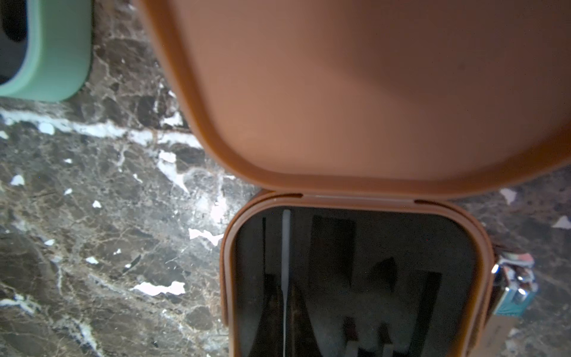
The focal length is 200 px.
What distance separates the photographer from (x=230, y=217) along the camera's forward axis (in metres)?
0.103

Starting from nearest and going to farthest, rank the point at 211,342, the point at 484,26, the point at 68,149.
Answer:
the point at 484,26 < the point at 68,149 < the point at 211,342

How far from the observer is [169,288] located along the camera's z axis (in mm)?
116

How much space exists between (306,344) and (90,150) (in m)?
0.128

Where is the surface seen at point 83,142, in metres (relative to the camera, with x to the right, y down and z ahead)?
(-0.101, -0.019, 0.101)

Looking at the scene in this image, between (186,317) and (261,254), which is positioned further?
(186,317)

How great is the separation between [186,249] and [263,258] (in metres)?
0.048

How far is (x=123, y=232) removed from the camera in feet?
0.363

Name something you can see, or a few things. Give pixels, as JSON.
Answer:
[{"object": "brown case", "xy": [355, 92]}]

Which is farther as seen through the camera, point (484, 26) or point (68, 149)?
point (68, 149)

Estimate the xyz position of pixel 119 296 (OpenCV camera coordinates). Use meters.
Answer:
(-0.099, 0.064, 0.121)

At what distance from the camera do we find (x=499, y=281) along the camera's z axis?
8.7 centimetres

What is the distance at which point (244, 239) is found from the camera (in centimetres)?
9.0

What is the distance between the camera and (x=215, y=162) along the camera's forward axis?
97 mm

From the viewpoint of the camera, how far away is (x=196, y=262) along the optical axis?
111 millimetres

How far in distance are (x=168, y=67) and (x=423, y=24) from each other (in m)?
0.105

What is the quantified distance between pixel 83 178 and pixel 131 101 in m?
0.049

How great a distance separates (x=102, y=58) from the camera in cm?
9.1
